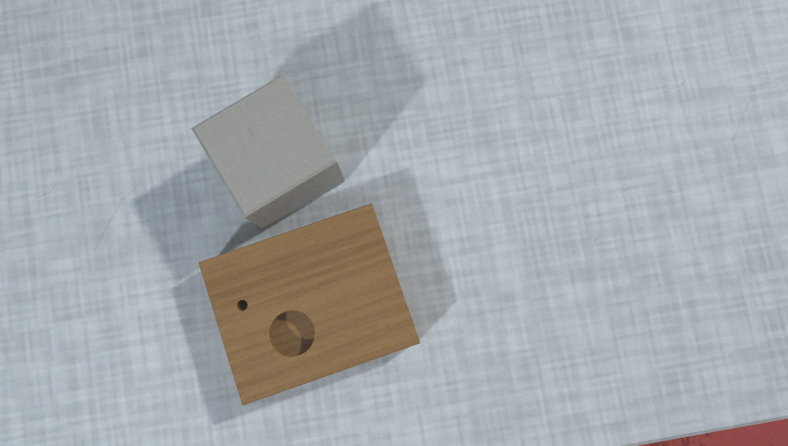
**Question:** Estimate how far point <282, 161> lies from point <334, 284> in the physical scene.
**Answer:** 2.6 inches

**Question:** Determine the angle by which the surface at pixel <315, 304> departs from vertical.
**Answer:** 90 deg

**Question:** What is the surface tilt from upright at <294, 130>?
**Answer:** 90 deg

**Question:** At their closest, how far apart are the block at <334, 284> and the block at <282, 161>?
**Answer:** 0.3 inches

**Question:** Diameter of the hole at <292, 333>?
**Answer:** 0.9 inches

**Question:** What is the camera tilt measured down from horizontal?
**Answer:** 83 deg

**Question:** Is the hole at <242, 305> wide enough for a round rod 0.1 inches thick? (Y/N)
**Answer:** Y

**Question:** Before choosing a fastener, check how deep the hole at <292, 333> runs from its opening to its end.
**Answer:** 0.3 inches

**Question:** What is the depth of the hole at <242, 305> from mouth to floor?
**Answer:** 0.4 inches

